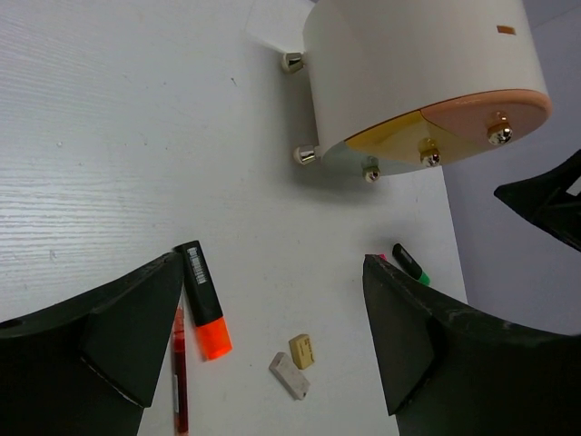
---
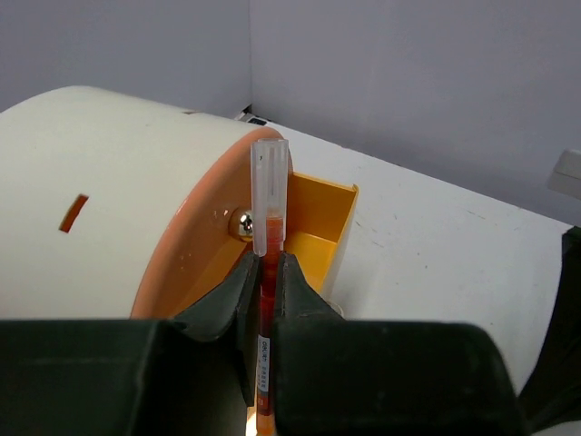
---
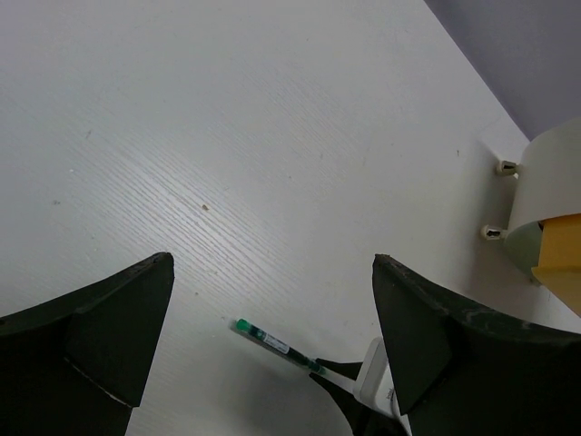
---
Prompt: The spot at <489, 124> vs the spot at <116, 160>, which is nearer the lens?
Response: the spot at <116, 160>

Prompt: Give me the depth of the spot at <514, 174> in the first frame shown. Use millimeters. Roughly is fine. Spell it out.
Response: seven hundred fifty-seven millimetres

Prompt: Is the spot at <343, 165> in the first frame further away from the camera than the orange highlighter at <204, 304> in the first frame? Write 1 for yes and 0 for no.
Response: 1

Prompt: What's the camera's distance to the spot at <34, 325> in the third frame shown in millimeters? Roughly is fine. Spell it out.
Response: seventy-three millimetres

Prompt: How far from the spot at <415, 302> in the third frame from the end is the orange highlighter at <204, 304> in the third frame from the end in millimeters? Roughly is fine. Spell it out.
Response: two hundred forty-nine millimetres

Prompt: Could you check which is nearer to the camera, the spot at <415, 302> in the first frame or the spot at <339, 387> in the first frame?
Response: the spot at <415, 302> in the first frame

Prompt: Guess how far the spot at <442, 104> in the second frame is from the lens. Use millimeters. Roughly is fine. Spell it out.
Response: five hundred sixty-three millimetres

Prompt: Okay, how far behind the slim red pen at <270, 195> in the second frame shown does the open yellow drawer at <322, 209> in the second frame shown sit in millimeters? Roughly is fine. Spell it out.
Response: two hundred seven millimetres

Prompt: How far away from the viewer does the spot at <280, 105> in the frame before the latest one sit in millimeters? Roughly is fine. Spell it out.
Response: seven hundred twenty-five millimetres

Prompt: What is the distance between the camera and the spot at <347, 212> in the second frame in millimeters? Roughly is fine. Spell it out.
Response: three hundred twenty-four millimetres

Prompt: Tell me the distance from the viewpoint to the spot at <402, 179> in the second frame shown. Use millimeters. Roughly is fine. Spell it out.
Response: five hundred eighty-nine millimetres

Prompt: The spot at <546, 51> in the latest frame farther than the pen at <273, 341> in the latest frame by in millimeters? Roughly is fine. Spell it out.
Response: two hundred twenty-one millimetres

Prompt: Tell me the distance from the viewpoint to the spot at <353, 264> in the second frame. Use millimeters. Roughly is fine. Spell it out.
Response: four hundred sixty-eight millimetres

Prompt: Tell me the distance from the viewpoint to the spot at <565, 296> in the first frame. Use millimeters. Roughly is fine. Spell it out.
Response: seven hundred one millimetres

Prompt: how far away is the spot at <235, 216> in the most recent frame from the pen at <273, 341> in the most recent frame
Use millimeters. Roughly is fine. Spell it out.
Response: one hundred twenty-six millimetres

